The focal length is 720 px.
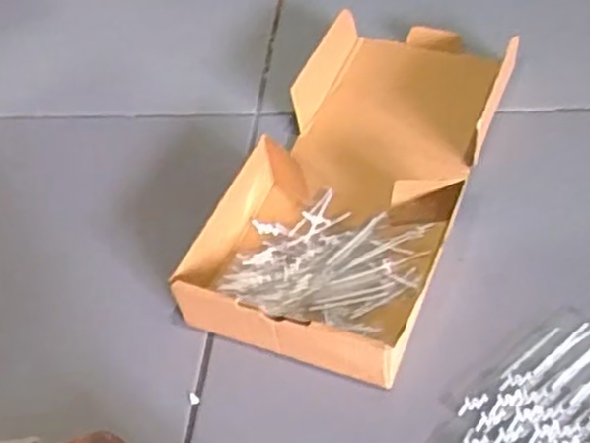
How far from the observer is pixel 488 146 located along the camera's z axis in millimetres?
606

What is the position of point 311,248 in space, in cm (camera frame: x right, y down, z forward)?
(1.2, 2.0, 54.8)

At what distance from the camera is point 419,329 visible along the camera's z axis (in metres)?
0.495

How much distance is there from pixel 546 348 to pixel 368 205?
0.567 ft

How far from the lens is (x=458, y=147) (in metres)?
0.582

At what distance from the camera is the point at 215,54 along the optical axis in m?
0.733

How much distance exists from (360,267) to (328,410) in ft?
0.364

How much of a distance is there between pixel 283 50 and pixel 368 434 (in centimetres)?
39.3

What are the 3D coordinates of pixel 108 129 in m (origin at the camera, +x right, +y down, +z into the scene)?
(-0.177, -0.087, 0.681)

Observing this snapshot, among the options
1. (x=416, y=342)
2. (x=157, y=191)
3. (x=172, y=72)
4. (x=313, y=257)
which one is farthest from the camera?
(x=172, y=72)

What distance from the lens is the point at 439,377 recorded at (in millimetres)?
472

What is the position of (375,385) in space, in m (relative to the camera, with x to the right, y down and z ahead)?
(0.053, 0.108, 0.472)

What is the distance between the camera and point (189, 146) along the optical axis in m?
0.662

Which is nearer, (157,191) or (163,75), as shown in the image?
(157,191)

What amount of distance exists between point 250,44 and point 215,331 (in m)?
0.335

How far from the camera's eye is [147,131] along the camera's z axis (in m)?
0.675

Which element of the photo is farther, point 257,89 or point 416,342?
point 257,89

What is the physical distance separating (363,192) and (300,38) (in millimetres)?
205

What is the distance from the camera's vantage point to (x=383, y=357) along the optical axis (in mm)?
437

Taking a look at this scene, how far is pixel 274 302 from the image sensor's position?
515 millimetres

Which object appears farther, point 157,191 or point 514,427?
point 157,191

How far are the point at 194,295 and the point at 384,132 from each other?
0.777 ft

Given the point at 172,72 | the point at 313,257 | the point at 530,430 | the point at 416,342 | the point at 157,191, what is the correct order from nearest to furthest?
the point at 530,430
the point at 416,342
the point at 313,257
the point at 157,191
the point at 172,72
